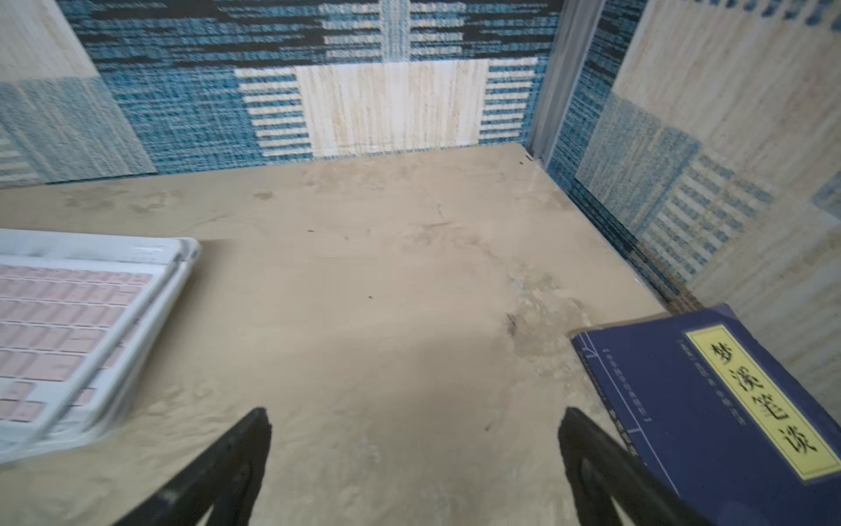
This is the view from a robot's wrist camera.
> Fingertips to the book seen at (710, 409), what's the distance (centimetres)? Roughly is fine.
24
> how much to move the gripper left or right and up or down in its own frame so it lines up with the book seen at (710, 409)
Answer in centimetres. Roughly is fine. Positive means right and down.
20, 9
